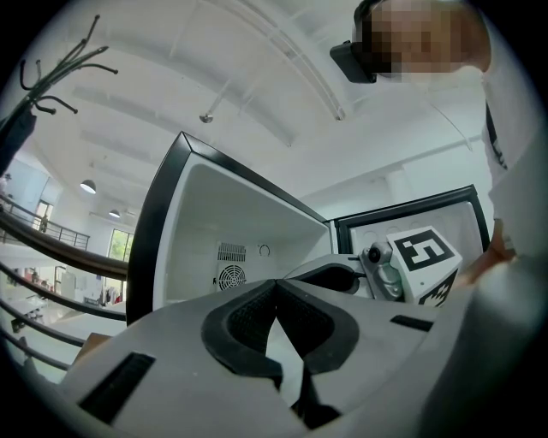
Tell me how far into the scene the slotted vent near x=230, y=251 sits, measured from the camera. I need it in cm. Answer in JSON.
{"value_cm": 36.7}
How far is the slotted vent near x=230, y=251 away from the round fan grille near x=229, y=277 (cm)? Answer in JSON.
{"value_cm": 7.7}
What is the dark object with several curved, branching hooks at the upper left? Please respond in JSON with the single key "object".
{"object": "coat stand"}
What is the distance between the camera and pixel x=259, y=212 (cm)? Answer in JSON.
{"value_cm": 25.5}
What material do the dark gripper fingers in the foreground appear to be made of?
Black rubber or plastic
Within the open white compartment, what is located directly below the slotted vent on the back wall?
A round fan grille
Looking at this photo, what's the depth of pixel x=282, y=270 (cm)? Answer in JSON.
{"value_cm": 46.7}
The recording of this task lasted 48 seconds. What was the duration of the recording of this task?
48 seconds
